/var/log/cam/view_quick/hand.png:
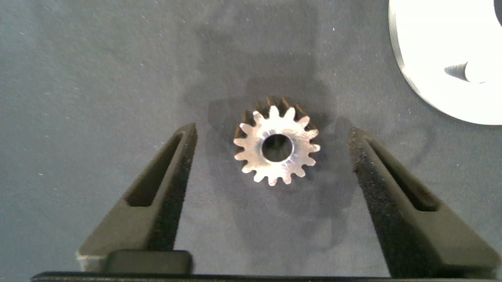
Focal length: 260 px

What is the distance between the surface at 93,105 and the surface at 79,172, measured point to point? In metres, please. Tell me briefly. approx 0.046 m
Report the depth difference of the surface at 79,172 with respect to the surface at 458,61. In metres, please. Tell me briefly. About 0.029 m further away.
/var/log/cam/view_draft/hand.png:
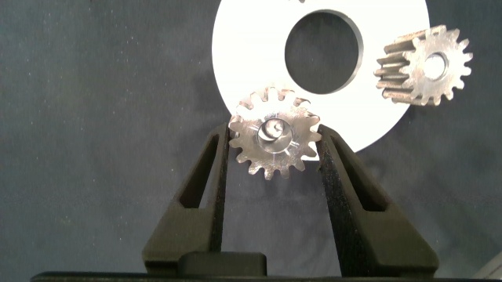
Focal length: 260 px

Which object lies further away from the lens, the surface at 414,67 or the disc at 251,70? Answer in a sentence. My answer is the disc at 251,70.
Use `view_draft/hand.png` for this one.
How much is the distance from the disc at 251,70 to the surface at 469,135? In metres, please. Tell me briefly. Best guess: 0.172 m.
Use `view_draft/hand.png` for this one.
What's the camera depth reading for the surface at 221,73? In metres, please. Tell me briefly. About 0.156 m.
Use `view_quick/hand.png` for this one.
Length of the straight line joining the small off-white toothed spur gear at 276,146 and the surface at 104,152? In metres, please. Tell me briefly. 0.102 m
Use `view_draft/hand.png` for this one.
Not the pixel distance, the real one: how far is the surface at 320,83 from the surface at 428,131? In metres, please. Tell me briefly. 0.092 m or so.
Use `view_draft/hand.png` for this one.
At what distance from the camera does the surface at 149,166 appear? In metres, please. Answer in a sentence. Its depth is about 0.172 m.
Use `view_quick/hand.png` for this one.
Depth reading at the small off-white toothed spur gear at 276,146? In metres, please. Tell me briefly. Estimated at 0.138 m.
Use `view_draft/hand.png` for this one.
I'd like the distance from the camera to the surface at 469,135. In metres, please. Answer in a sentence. The depth is 0.190 m.
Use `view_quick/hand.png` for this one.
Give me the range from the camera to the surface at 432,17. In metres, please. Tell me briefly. Roughly 0.120 m from the viewpoint.
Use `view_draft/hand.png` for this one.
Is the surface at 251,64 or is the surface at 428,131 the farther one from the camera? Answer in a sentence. The surface at 428,131 is the farther one.
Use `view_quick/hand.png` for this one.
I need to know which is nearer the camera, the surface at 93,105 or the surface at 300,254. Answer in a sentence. It's the surface at 93,105.
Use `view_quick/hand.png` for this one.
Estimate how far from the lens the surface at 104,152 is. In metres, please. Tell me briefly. Around 0.152 m.
